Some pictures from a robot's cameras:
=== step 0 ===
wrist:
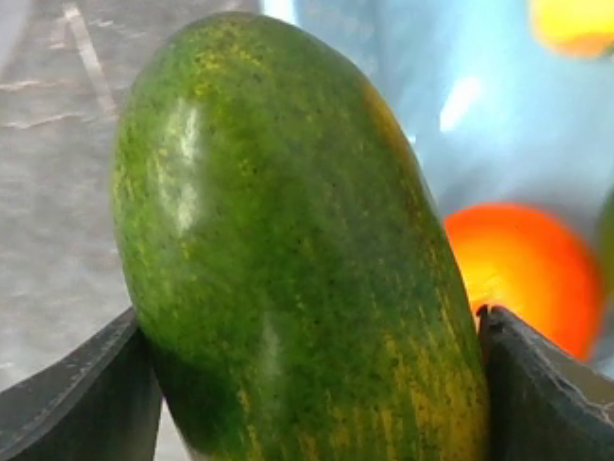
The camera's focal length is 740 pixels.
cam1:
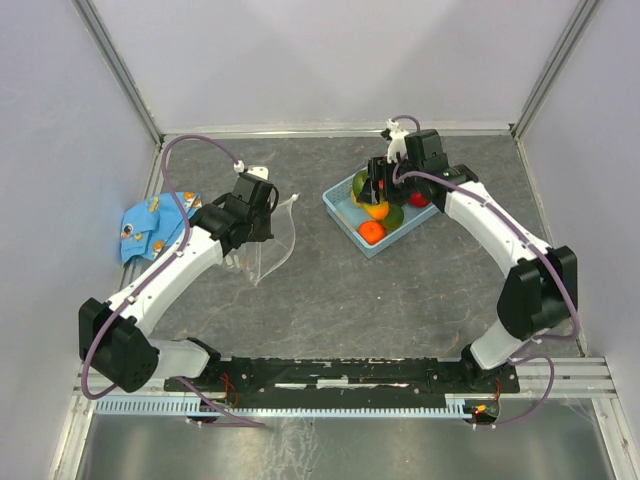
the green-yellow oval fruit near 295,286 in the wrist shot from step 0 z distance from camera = 0.11 metres
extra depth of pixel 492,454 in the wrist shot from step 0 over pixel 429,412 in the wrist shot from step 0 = 0.02 metres
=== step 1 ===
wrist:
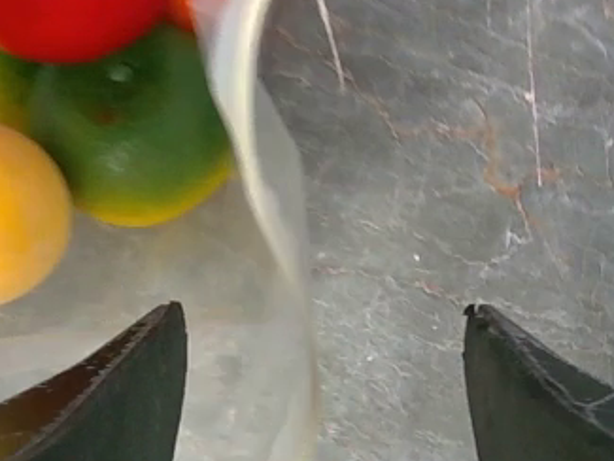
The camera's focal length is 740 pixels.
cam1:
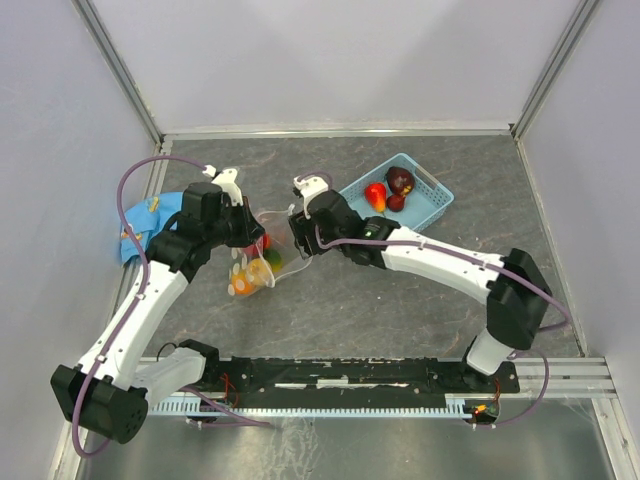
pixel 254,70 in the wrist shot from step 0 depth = 0.11 metres
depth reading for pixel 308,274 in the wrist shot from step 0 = 0.10 metres
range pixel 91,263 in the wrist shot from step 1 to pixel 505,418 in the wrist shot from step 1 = 0.25 metres
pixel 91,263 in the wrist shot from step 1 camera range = 0.32 metres
